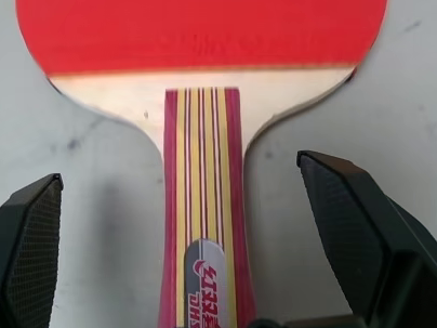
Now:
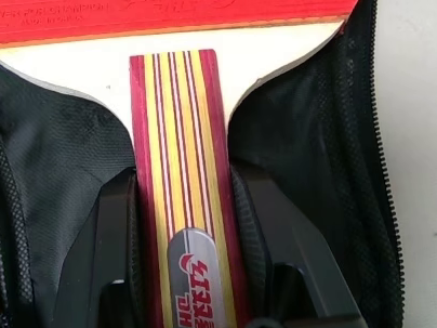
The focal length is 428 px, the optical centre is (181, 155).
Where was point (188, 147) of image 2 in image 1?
moved
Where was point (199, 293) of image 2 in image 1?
moved
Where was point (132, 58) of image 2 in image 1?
moved
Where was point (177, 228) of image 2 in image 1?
moved
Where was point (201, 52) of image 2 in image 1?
moved
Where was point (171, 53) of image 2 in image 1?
moved
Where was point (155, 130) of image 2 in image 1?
moved
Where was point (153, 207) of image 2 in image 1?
moved
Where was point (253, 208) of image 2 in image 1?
on the gripper
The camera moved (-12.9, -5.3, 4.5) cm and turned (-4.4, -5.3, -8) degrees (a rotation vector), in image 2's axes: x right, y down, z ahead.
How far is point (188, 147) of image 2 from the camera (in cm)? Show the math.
Same point in image 1: it moved, so can't triangulate
Depth by eye ≈ 10.3 cm
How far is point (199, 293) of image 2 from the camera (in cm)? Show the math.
Same point in image 1: it moved, so can't triangulate
Depth by eye ≈ 9.6 cm
